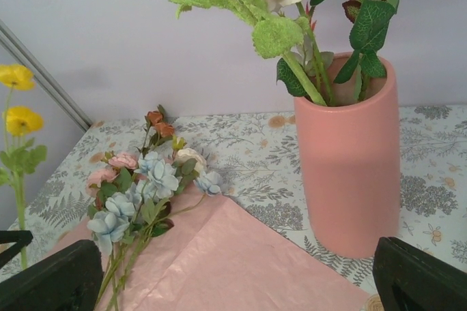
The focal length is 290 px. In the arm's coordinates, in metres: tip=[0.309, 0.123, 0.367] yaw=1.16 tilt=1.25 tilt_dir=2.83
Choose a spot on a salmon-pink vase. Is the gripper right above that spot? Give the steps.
Salmon-pink vase: pixel (349, 136)
Where the gripper would land: below the picture
Error right in the picture ≈ 0.066 m
Error up in the picture ≈ 0.147 m
Picture right, in the arm's axes = (cos(yaw), sin(yaw)) = (cos(1.16), sin(1.16)) = (0.399, 0.917)
Picture up, in the arm's axes = (-sin(yaw), cos(yaw)) = (-0.917, 0.399)
Move = error right × picture right + error up × picture up = 0.066 × (0.399, 0.917) + 0.147 × (-0.917, 0.399) = (-0.108, 0.119) m
Goal = tip + move = (0.309, 0.123) + (-0.108, 0.119) = (0.201, 0.242) m
Distance to move = √((-0.108)² + 0.119²) = 0.161 m
Lined up (within 0.02 m)? 0.161 ≥ 0.02, so no
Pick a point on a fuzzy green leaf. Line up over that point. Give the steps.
Fuzzy green leaf: pixel (369, 31)
Where the gripper would land: below the picture
Error right in the picture ≈ 0.095 m
Error up in the picture ≈ 0.188 m
Picture right, in the arm's axes = (cos(yaw), sin(yaw)) = (cos(1.16), sin(1.16)) = (0.399, 0.917)
Picture up, in the arm's axes = (-sin(yaw), cos(yaw)) = (-0.917, 0.399)
Move = error right × picture right + error up × picture up = 0.095 × (0.399, 0.917) + 0.188 × (-0.917, 0.399) = (-0.134, 0.162) m
Goal = tip + move = (0.309, 0.123) + (-0.134, 0.162) = (0.175, 0.285) m
Distance to move = √((-0.134)² + 0.162²) = 0.210 m
Lined up already (within 0.02 m)? 0.210 ≥ 0.02, so no
